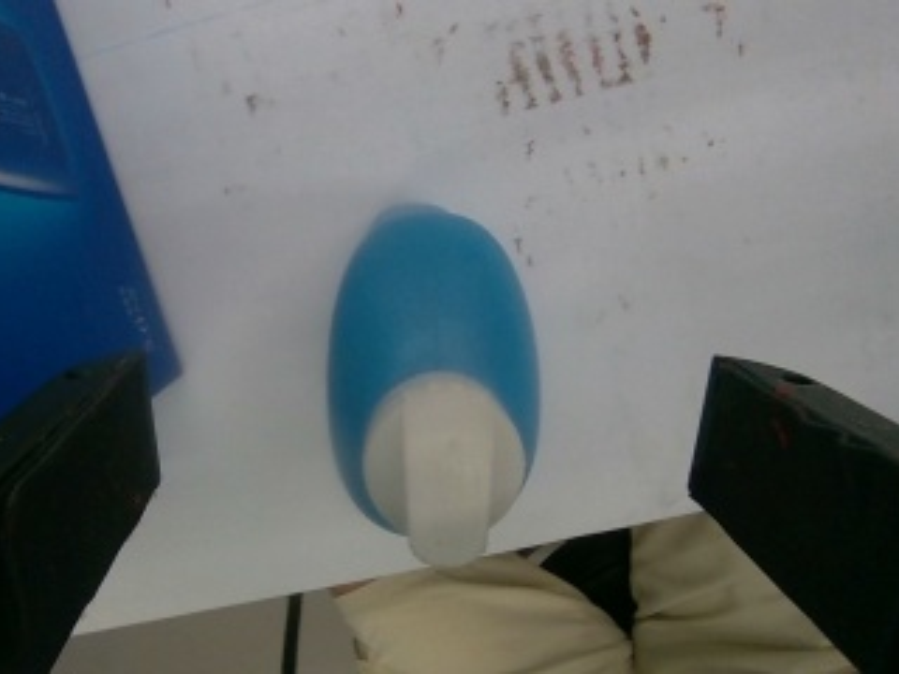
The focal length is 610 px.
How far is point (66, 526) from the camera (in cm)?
7.2
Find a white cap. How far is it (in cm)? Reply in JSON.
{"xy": [445, 453], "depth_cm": 11.7}
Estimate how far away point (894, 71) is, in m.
0.291
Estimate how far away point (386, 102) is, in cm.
29.3
